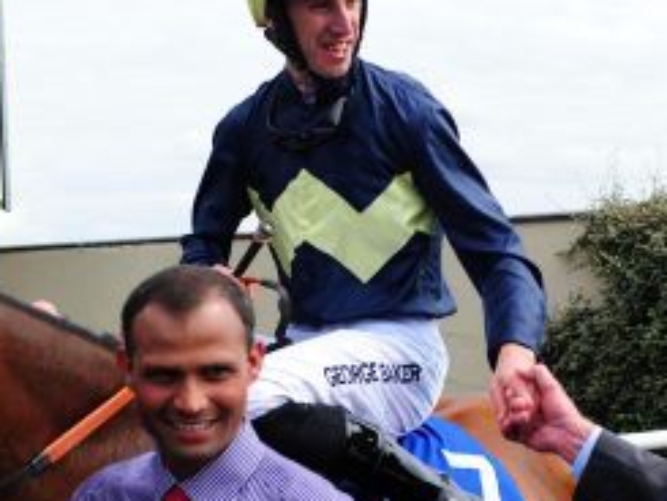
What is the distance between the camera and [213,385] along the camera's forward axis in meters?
1.75

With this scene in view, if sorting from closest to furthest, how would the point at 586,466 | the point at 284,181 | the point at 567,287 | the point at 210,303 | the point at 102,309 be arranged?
the point at 210,303
the point at 586,466
the point at 284,181
the point at 567,287
the point at 102,309

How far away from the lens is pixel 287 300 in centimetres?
273

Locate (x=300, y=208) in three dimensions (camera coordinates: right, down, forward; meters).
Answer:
(-0.07, -0.09, 2.76)

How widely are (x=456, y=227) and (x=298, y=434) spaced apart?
2.11 ft

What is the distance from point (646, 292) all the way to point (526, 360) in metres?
6.17

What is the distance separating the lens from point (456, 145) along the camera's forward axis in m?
2.74

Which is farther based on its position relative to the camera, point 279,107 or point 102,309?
point 102,309

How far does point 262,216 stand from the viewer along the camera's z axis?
2909 mm

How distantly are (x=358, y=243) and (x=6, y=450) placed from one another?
0.90m

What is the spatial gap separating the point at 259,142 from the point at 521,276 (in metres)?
0.65

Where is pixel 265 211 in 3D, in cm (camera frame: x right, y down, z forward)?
(-16, -9, 288)

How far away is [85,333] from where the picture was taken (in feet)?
7.92

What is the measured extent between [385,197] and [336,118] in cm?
20

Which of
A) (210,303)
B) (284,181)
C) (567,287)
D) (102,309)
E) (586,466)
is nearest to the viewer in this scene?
(210,303)

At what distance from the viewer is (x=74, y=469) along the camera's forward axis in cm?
226

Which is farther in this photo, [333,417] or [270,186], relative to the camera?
[270,186]

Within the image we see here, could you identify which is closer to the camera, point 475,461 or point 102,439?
point 102,439

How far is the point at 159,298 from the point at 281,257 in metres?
1.14

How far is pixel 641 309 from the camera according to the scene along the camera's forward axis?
8.39 m

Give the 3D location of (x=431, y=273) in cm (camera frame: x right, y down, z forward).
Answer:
(22, 5, 284)

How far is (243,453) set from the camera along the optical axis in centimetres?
179

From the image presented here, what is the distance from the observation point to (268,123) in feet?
9.20
